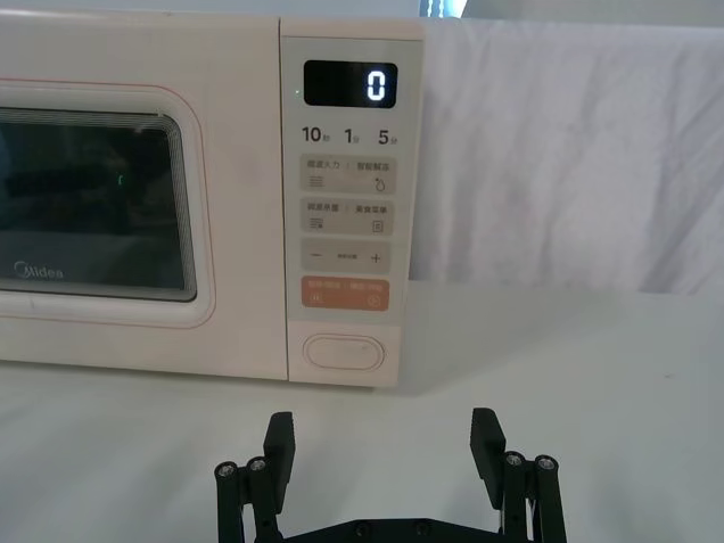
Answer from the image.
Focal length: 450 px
What's the depth to the spot at column 706, row 213? No need to be exact. 59 centimeters
What's the depth to the spot at column 581, row 33? No need to be exact. 53 centimeters
What's the depth to the spot at column 465, row 301? No need to be exact. 50 centimeters
What's the depth to the spot at column 84, row 345? No need to be exact. 33 centimeters
What's the depth to the spot at column 485, row 142? No need to be exact. 59 centimeters
What's the depth to the spot at column 184, row 81? No need to be exact. 26 centimeters
